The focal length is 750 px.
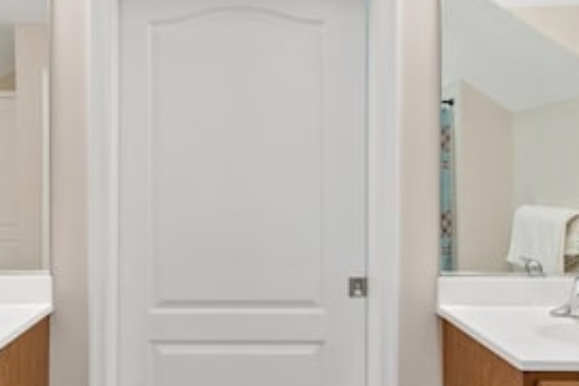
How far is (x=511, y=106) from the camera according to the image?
239 cm

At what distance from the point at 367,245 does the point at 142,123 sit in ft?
2.85

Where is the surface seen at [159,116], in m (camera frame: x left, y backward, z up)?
(0.45, -2.52, 0.26)

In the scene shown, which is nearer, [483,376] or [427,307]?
[483,376]

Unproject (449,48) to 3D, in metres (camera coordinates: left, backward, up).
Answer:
(-0.50, -2.38, 0.45)

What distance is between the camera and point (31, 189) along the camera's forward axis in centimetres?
231

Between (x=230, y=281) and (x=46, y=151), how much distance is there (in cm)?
75

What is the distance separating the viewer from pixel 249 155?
253 centimetres

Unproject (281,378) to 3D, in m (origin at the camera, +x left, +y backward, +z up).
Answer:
(0.03, -2.56, -0.63)

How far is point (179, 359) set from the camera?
2.54 metres

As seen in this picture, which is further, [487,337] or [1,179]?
[1,179]

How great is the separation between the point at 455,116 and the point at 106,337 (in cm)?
131

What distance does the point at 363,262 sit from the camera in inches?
101

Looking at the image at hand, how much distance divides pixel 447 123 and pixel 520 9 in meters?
0.42

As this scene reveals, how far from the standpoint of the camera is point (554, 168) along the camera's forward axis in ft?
7.89

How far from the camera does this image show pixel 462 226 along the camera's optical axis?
241 centimetres

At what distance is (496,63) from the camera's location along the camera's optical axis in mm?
2388

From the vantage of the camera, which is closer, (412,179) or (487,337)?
(487,337)

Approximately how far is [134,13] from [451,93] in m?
1.09

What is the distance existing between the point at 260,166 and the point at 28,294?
0.87m

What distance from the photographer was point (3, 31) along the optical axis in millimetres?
2308
